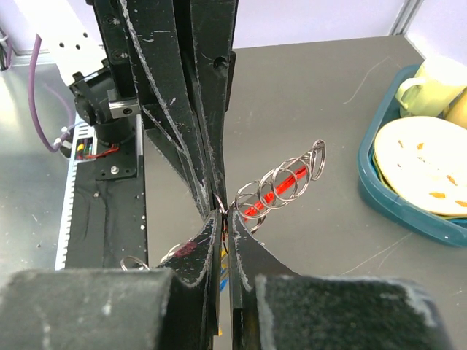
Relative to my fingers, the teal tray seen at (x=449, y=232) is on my right.
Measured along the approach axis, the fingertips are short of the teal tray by 10.4 cm.
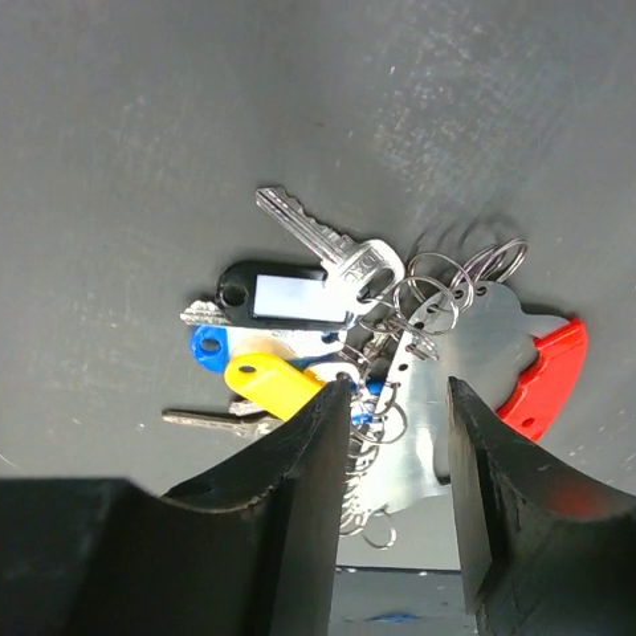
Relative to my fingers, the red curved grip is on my right.
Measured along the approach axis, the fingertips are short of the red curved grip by 3.6 cm.
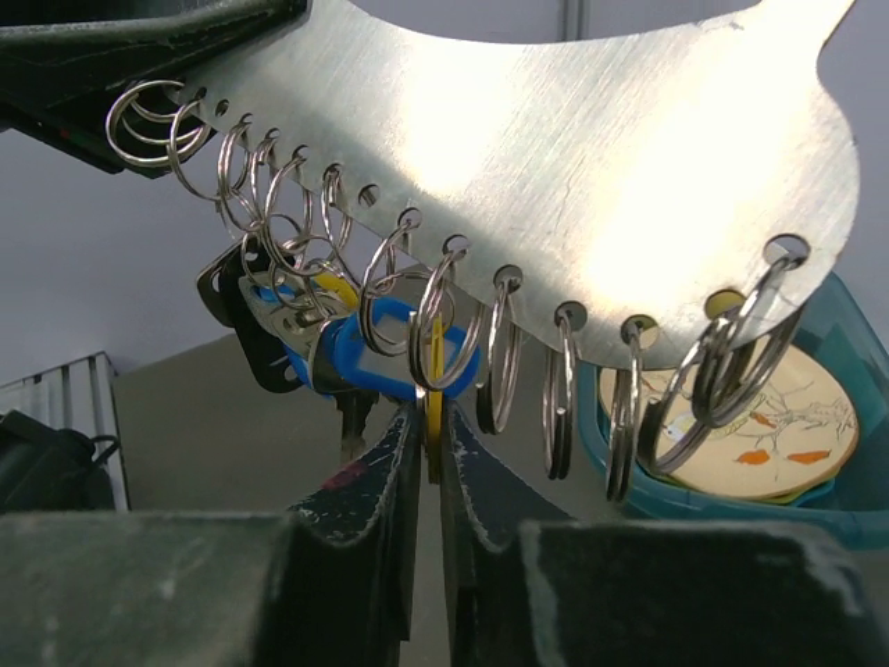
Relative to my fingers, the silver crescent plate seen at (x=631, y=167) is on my right.
